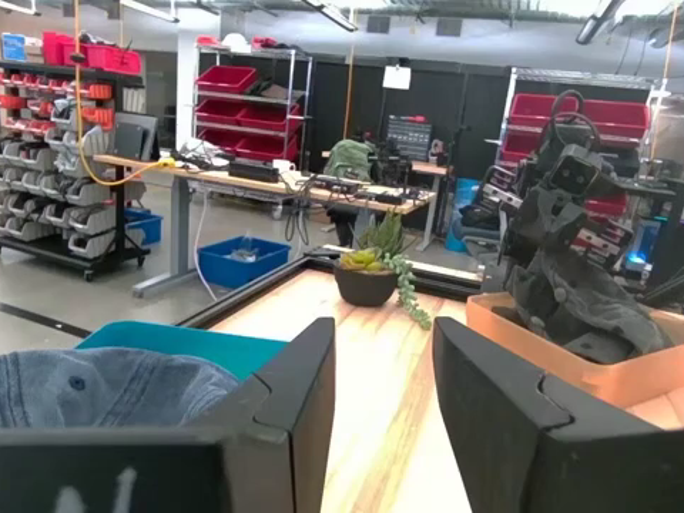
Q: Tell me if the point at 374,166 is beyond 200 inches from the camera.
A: Nope.
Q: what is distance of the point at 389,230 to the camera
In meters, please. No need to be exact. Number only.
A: 0.70
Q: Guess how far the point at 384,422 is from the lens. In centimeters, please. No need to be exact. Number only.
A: 41
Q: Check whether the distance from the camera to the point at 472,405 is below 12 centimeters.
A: Yep.
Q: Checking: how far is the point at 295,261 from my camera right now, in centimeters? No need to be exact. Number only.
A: 81
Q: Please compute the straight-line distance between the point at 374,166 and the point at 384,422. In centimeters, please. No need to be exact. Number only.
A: 259
